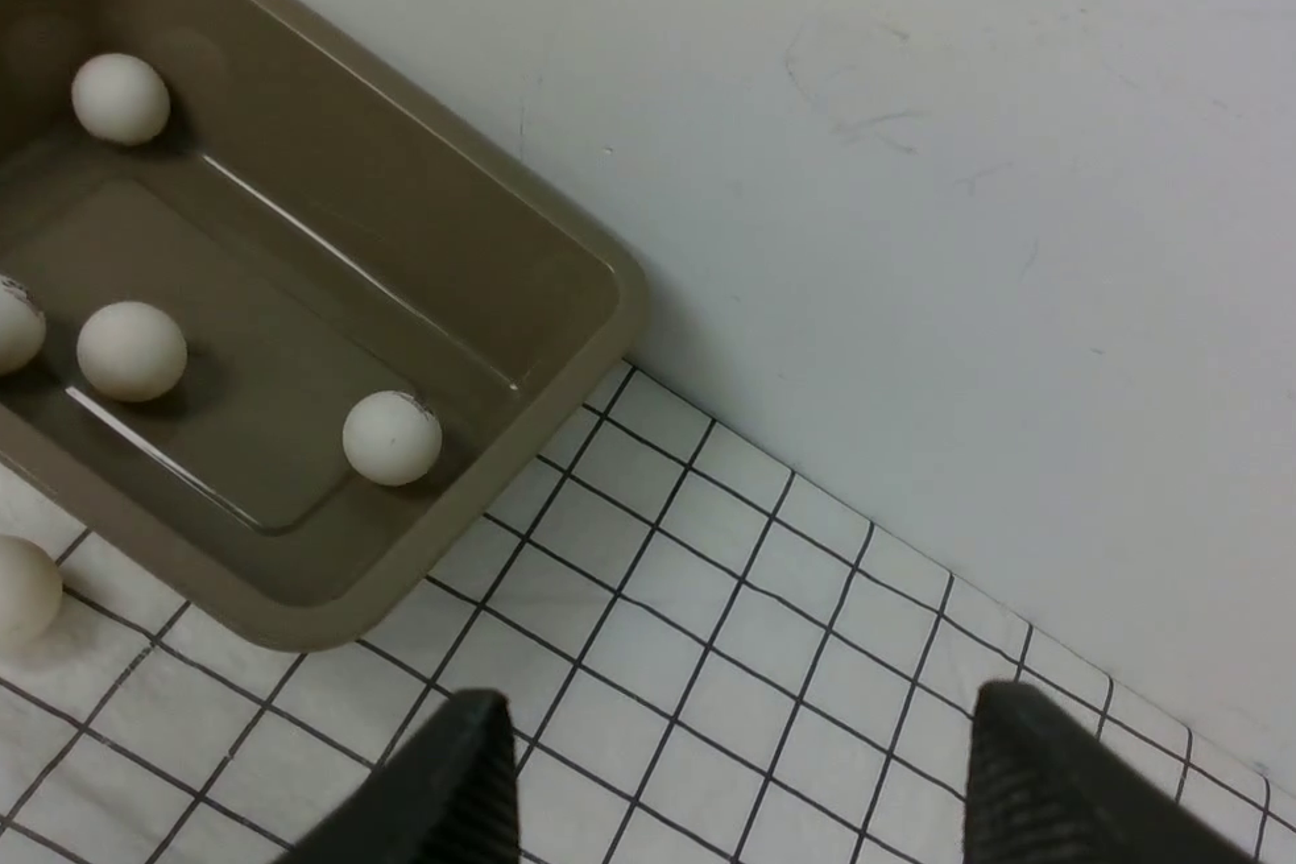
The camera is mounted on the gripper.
- How wide does the hand have to open to take the white ball at <390, 433>?
- Approximately 39 mm.
